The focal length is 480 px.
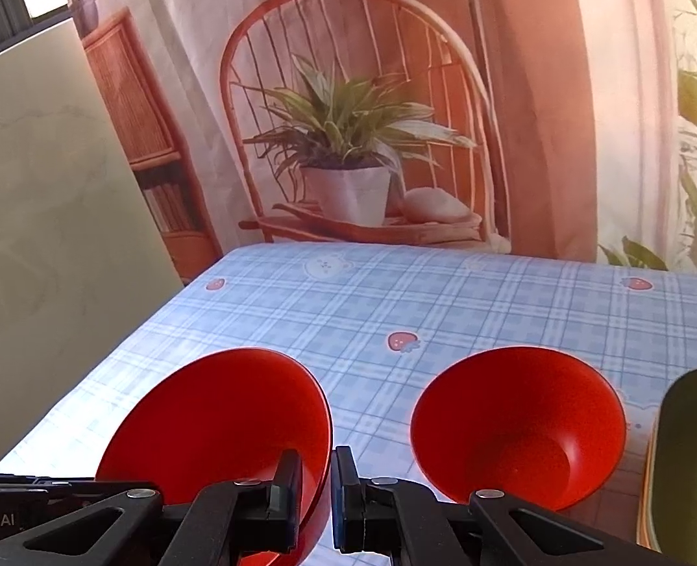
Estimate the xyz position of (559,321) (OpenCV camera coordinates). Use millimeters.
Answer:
(171, 27, 370)

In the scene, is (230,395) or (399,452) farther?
(399,452)

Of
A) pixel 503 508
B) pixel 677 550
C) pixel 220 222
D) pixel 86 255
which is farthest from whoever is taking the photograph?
pixel 86 255

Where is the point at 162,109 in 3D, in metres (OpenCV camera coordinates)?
(-0.320, -0.316, 0.782)

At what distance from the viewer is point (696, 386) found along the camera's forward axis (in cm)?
21.9

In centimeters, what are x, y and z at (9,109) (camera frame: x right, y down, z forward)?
(-73.7, -41.7, 84.6)

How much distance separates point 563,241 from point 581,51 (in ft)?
0.756

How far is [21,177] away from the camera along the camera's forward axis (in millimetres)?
907

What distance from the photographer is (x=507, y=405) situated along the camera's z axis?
284 millimetres

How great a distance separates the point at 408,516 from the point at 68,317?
1.202m

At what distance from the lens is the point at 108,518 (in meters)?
0.073

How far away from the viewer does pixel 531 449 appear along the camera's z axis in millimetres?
269

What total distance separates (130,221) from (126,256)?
0.290 ft

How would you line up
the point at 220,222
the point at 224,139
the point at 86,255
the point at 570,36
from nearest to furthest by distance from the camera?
1. the point at 570,36
2. the point at 224,139
3. the point at 220,222
4. the point at 86,255

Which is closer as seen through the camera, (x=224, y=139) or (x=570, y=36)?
(x=570, y=36)

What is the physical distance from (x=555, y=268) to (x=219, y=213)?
0.613m

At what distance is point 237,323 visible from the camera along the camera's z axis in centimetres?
48.2

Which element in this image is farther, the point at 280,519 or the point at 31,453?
the point at 31,453

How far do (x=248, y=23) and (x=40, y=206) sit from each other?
0.693 m

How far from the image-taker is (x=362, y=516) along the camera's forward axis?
0.296 feet

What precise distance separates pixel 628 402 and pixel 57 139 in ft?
3.723

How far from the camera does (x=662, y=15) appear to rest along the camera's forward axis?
338mm

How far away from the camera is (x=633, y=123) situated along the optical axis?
1.379 feet
